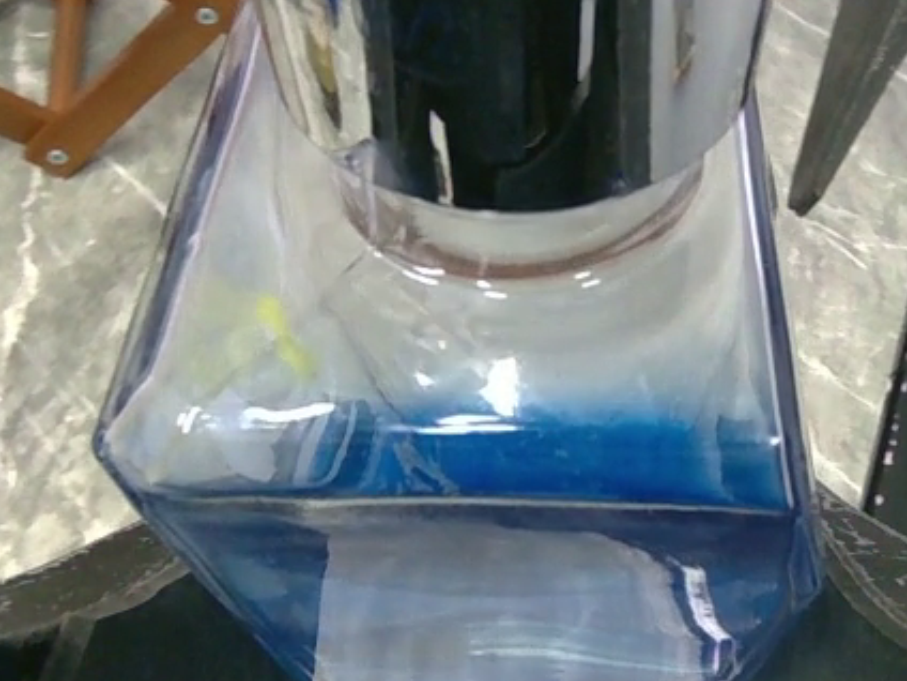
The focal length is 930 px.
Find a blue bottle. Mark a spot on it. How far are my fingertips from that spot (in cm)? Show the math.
Where the fingertips would meet: pixel (541, 446), depth ≈ 14.9 cm
Blue bottle: pixel (452, 429), depth ≈ 6.9 cm
Ahead = object depth - fingertip depth = 6.9 - 14.9 = -8.0 cm
Right of the fingertips ≈ -0.3 cm
Down from the fingertips ≈ -1.1 cm
Total distance = sqrt(ahead^2 + right^2 + down^2) = sqrt((-8.0)^2 + (-0.3)^2 + (-1.1)^2) = 8.1 cm
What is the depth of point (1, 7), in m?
0.463
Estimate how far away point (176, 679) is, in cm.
8.1
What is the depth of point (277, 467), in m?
0.068
